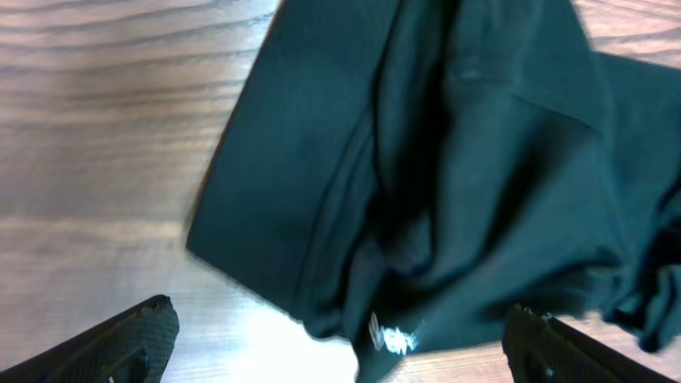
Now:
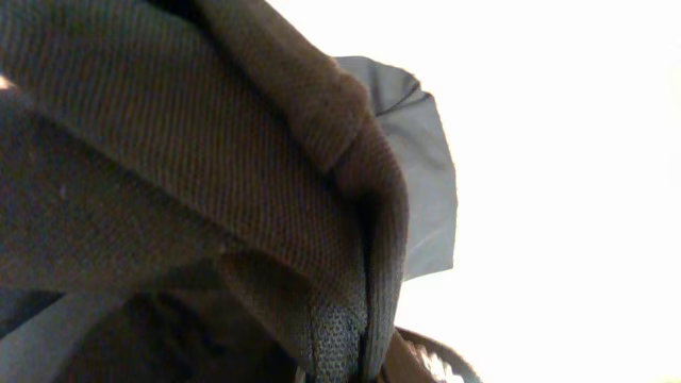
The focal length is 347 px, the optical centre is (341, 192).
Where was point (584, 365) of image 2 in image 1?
out of view
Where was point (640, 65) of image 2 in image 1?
out of view
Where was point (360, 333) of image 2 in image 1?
moved
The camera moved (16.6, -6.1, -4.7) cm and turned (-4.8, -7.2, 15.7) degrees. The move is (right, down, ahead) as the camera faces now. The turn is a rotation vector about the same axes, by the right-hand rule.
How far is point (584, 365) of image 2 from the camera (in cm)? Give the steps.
Same point in image 1: out of view, so can't triangulate
Estimated depth ~ 36.0 cm
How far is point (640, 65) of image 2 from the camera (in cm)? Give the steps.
Same point in image 1: out of view, so can't triangulate
Estimated depth ~ 27.5 cm
